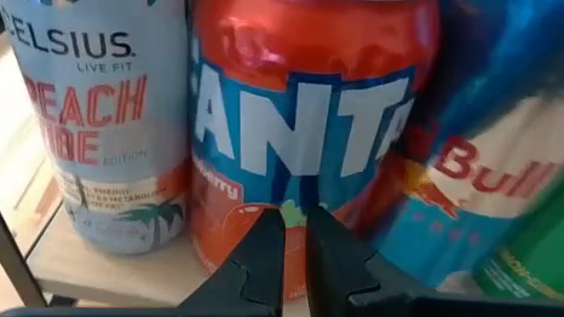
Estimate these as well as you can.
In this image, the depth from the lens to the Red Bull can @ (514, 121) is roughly 10.4 cm.
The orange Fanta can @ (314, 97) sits 9.2 cm from the camera.
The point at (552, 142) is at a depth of 10.8 cm.
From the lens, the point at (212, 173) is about 11.8 cm away.
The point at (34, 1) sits 8.8 cm from the camera.
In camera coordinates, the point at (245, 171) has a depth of 11.0 cm.
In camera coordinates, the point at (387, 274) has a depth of 6.9 cm.
